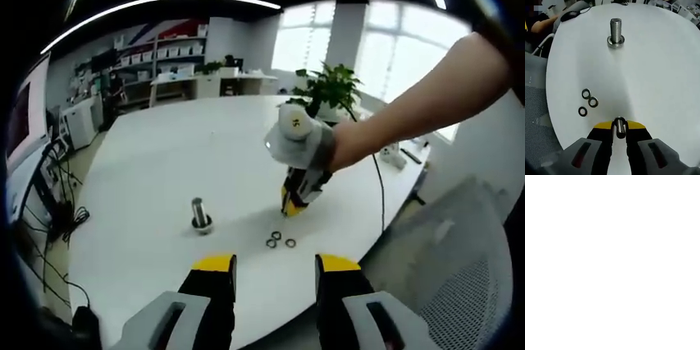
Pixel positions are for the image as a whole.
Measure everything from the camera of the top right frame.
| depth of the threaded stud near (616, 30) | 0.108 metres. |
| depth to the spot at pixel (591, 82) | 0.142 metres. |
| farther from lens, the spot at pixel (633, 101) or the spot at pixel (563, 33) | The spot at pixel (563, 33). |
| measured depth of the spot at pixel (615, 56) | 0.150 metres. |
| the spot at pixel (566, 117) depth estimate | 0.133 metres. |
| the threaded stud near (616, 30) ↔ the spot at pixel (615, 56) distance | 0.054 metres. |
